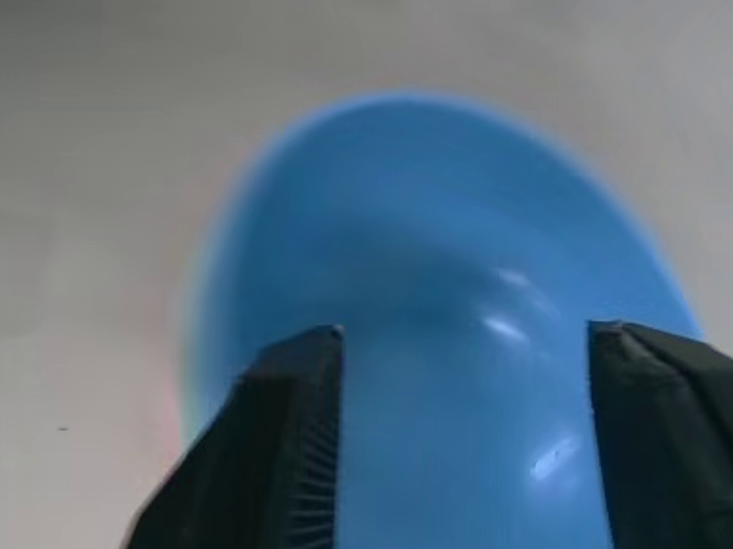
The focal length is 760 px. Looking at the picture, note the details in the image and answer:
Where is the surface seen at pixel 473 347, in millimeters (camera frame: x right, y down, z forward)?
(30, 21, 215)

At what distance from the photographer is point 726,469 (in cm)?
6.3

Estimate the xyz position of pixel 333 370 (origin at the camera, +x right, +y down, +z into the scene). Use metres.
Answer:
(-0.004, 0.011, 0.087)

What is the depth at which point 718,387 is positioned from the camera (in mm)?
71

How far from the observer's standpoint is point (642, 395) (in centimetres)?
7.7

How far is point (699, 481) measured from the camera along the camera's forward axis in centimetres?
6.3

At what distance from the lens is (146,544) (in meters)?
0.064

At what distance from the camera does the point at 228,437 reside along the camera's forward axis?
0.233 feet

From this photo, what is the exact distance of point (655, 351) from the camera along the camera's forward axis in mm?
82

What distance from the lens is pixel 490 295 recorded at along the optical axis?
219 millimetres

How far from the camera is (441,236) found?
0.213 metres

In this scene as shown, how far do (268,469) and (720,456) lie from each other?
39 millimetres

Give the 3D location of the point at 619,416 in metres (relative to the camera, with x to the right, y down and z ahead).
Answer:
(0.028, 0.016, 0.083)
